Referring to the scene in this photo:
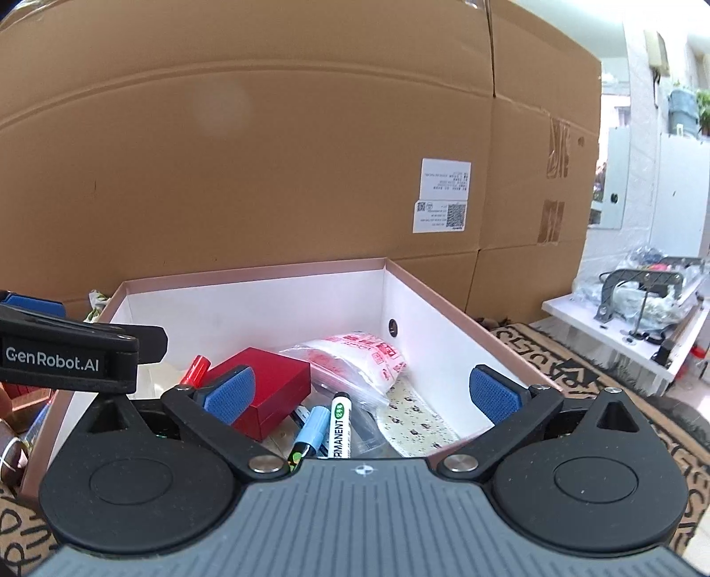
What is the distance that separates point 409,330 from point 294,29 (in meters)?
0.34

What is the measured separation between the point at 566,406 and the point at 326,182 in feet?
1.01

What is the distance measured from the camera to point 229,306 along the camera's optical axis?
33.7 centimetres

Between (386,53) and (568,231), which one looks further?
(568,231)

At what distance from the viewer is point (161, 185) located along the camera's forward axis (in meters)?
0.27

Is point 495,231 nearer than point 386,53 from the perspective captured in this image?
No

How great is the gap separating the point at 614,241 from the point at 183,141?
3.060 ft

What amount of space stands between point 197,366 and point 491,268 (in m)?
0.41

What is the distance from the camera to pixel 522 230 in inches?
18.64

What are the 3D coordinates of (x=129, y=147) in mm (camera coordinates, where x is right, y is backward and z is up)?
(-226, -238, 136)

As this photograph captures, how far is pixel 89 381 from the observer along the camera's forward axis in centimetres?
7.1

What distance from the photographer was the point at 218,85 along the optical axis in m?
0.25

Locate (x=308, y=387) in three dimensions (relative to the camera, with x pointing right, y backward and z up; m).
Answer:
(-0.051, -0.284, -0.088)

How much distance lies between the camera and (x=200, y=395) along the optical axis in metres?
0.09

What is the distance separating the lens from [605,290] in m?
0.49

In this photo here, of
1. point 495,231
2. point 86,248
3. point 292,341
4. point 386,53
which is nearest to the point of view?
point 86,248

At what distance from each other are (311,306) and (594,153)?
0.60 meters

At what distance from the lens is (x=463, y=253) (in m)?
0.44

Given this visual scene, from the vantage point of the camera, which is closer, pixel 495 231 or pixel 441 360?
pixel 441 360

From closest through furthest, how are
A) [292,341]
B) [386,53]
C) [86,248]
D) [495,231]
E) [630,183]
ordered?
1. [86,248]
2. [386,53]
3. [292,341]
4. [495,231]
5. [630,183]

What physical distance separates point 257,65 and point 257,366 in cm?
28.3

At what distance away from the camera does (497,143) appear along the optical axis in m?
0.39

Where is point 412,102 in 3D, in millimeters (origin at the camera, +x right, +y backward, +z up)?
(53, -327, 208)
